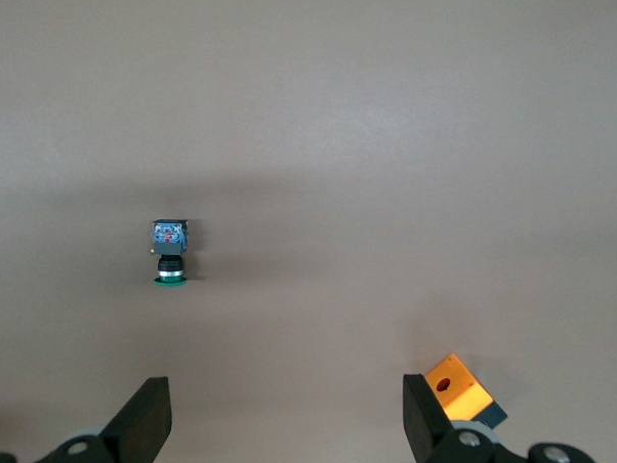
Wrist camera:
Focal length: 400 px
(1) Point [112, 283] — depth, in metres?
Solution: 0.507 m.
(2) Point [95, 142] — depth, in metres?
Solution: 0.475 m.
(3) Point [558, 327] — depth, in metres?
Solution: 0.538 m.
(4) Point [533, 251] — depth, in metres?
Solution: 0.517 m.
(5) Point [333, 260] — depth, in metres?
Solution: 0.510 m.
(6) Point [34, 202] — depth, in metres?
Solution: 0.485 m.
